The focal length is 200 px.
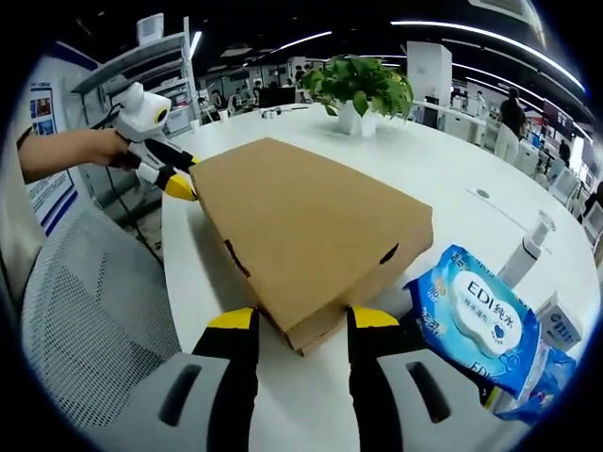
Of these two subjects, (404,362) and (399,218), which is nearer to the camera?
(404,362)

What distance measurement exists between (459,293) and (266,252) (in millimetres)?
173

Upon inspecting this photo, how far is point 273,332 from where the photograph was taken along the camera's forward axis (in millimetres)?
167

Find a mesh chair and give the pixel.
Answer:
[95,320]

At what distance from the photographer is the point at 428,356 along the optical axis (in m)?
0.052

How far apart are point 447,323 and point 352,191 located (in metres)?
0.143

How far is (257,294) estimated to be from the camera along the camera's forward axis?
102 millimetres

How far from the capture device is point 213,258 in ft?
0.804

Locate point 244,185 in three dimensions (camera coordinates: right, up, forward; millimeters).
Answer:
(-60, 38, 197)

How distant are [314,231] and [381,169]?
1.122ft

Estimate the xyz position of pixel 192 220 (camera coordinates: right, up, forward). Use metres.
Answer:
(-0.195, 0.003, 0.316)

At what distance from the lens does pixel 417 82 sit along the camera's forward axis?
354.0 cm

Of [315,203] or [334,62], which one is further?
[334,62]

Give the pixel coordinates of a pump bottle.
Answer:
[524, 254]

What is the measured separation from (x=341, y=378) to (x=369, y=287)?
3.61 inches

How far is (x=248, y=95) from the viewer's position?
195.48 inches

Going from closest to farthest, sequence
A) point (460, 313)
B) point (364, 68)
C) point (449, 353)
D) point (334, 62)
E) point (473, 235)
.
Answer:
point (449, 353) → point (460, 313) → point (473, 235) → point (364, 68) → point (334, 62)

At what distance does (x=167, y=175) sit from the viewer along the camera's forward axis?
0.705ft

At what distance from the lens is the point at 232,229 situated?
14.6cm
